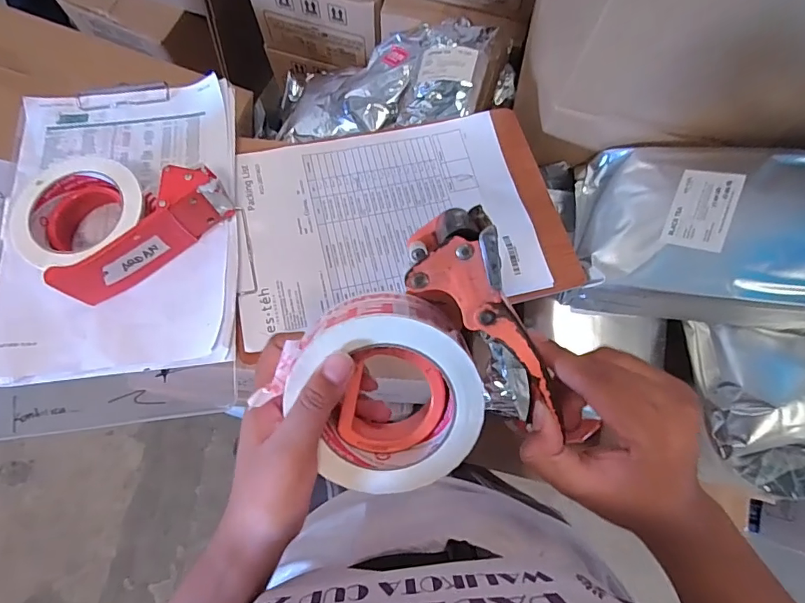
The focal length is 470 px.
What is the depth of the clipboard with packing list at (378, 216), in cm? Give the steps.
Endpoints: (236, 340), (580, 261)
Physical span ≈ 35.6 cm
Apparent span = √((580 − 236)² + (340 − 261)²) = 353 px
Distance from the camera = focal length × physical span ÷ apparent span = 470 × 35.6 ÷ 353 = 47.4 cm
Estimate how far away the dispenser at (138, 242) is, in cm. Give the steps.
Endpoints: (45, 282), (208, 168)
Physical span ≈ 18.0 cm
Apparent span = √((208 − 45)² + (282 − 168)²) = 199 px
Distance from the camera = focal length × physical span ÷ apparent span = 470 × 18.0 ÷ 199 = 42.5 cm
